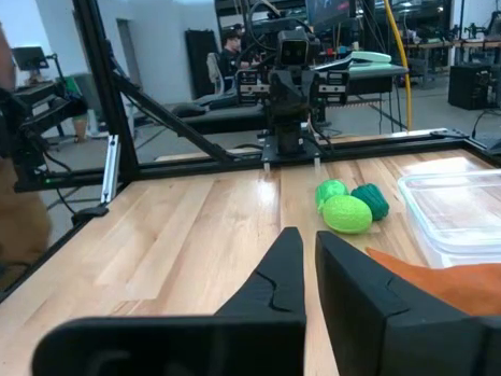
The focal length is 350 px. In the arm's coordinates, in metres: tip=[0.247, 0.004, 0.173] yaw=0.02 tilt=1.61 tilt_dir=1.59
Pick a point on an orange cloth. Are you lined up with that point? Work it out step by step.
Orange cloth: pixel (485, 289)
Where the gripper would land if it went straight down: below the image
Offset right in the image ≈ 0.142 m
Offset up in the image ≈ 0.127 m
Image right, in the arm's axes = (cos(yaw), sin(yaw)) = (cos(0.02), sin(0.02)) = (1.000, 0.020)
Image up, in the arm's axes = (-sin(yaw), cos(yaw)) = (-0.020, 1.000)
Move = offset right × image right + offset up × image up = 0.142 × (1.000, 0.020) + 0.127 × (-0.020, 1.000) = (0.139, 0.130) m
Target = tip + move = (0.247, 0.004) + (0.139, 0.130) = (0.386, 0.134) m
Distance to move = √(0.139² + 0.130²) = 0.190 m
Lined up (within 0.02 m)? 0.190 ≥ 0.02, so no
